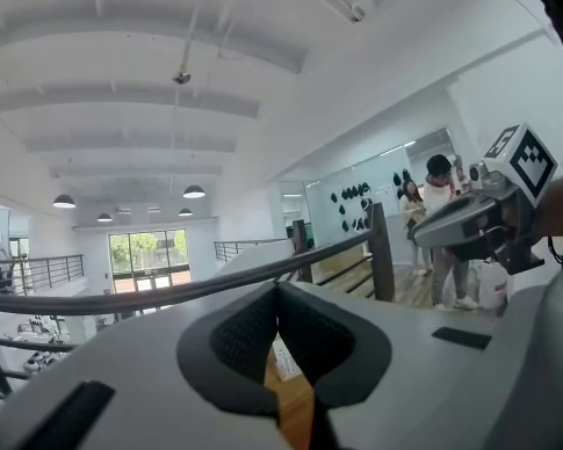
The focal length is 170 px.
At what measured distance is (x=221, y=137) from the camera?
13.209ft

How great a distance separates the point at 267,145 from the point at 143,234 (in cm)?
517.7

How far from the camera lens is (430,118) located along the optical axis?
5.612ft

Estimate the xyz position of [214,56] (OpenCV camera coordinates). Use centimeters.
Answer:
(-94.3, -234.3, 167.8)

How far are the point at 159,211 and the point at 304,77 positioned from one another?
5800 mm

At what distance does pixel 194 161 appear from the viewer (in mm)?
4723

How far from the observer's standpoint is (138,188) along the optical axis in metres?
4.799

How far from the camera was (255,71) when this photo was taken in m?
2.149

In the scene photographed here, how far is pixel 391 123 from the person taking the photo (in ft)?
5.933

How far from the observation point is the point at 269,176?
328.4 cm

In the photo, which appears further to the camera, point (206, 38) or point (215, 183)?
point (215, 183)

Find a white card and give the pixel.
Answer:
(284, 361)

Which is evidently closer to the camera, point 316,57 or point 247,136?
point 316,57

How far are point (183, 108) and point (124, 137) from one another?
1766 millimetres

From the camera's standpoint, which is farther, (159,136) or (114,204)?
(114,204)

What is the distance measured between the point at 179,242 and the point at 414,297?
648.4cm

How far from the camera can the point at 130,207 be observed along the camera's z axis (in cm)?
471.1

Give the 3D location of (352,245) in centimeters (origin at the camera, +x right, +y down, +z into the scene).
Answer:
(58.9, 17.9, 143.5)
